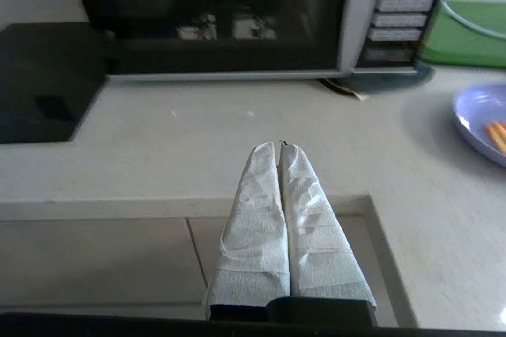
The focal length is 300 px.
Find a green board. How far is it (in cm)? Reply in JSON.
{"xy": [458, 46], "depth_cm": 55.3}
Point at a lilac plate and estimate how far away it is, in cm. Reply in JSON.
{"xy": [487, 104], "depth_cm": 43.7}
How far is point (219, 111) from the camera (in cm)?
45.7
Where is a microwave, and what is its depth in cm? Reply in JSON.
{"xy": [173, 39], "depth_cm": 45.2}
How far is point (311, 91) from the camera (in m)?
0.483
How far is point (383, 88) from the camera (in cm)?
47.6
